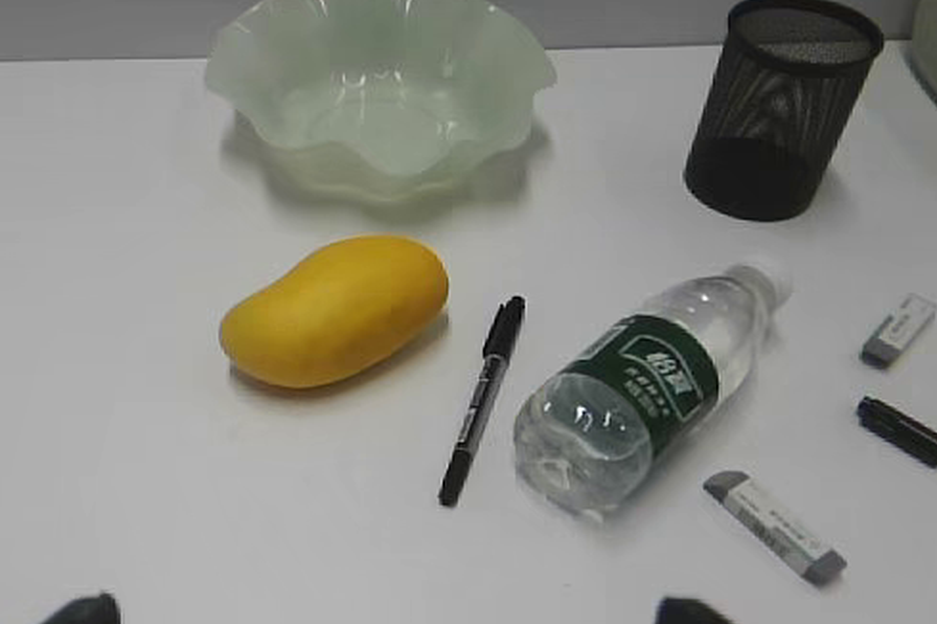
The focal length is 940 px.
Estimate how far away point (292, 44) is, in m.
0.628
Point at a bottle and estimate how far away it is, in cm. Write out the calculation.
Position in the image: (596, 425)
Edges: (610, 331), (698, 422)
Span in the image = √((698 - 610)² + (422 - 331)²) = 127 px
Real span ≈ 5.5 cm
Depth = focal length · real span / span in the image = 940 · 5.5 / 127 = 40.7 cm
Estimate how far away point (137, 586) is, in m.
0.395
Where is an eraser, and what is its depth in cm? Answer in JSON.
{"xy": [911, 316], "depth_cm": 48.9}
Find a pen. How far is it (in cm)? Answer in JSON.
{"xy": [502, 332], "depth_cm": 48.5}
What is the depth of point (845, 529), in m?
0.418
